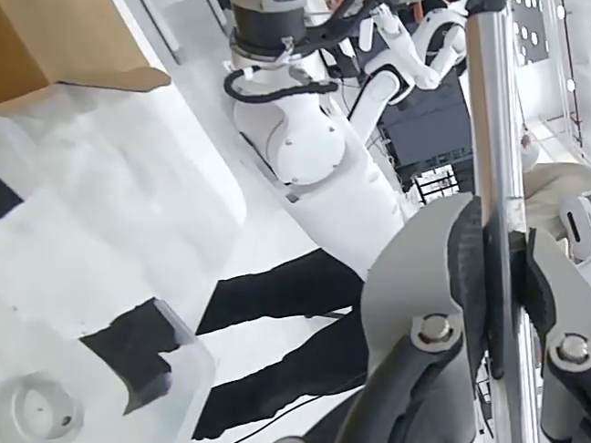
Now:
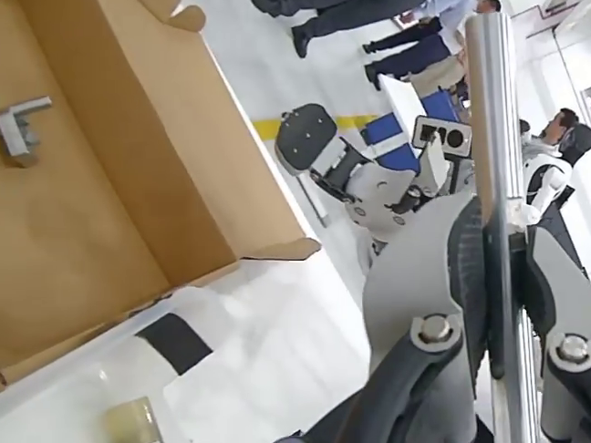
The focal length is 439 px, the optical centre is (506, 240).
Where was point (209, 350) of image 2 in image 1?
[19, 198]
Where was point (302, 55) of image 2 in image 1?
out of view
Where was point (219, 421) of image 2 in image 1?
[49, 286]
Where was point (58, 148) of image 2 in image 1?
out of view
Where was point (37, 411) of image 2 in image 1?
out of view
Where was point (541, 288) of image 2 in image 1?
on the gripper
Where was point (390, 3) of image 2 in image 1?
out of view
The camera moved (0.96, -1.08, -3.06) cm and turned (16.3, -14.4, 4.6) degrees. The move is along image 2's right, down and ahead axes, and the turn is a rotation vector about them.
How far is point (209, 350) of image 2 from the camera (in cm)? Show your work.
Same point in image 1: (19, 198)
Lens distortion: too large to triangulate
Depth ≈ 29.8 cm
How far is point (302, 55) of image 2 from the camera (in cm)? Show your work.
Same point in image 1: out of view, so can't triangulate
Depth ≈ 279.0 cm
